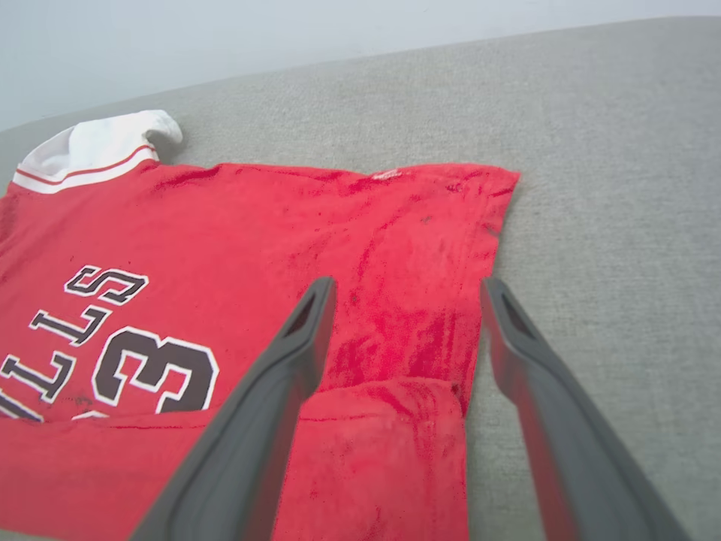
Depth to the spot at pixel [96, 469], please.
About 0.183 m from the camera.
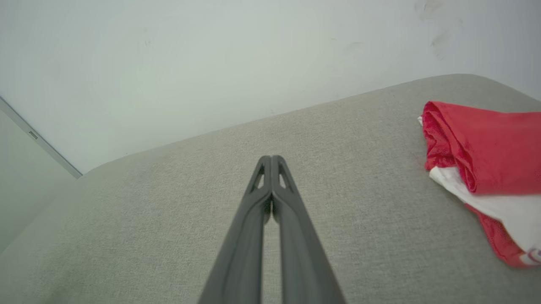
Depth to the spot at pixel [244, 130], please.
About 0.474 m from the camera.
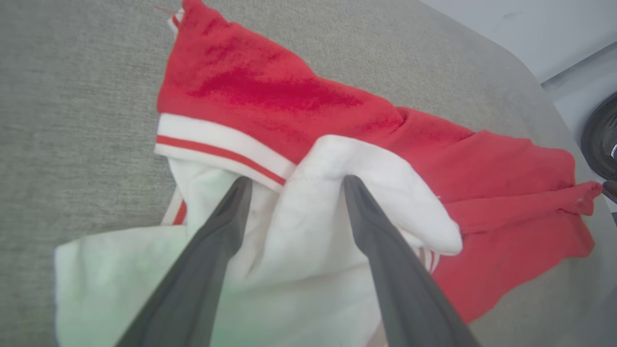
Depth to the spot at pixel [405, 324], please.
About 0.055 m from the camera.
